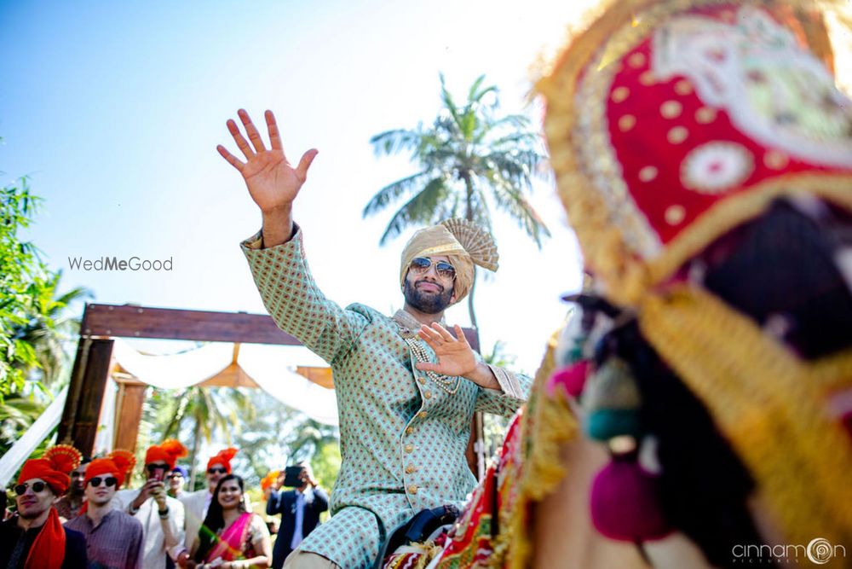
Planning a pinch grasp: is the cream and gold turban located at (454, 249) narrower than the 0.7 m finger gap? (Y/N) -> Y
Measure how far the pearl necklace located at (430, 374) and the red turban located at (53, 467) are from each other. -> Approximately 2.31 m
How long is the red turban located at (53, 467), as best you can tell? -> Approximately 0.30 m
